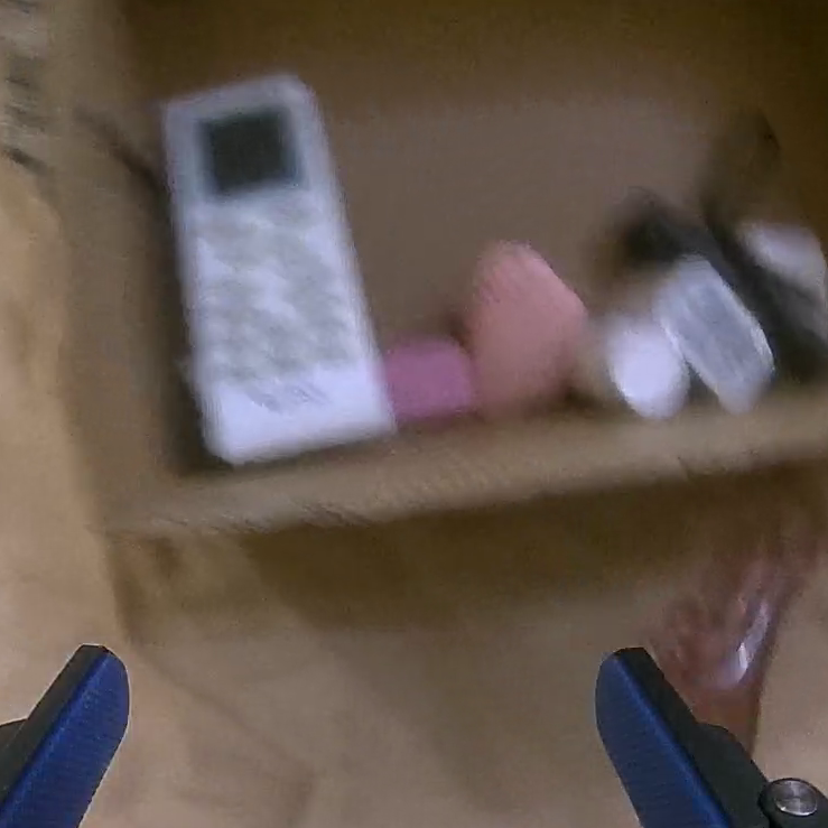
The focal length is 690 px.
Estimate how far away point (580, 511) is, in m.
0.22
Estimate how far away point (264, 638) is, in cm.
20.5
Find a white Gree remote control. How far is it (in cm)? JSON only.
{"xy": [286, 366], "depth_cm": 17.9}
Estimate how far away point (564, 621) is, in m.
0.21
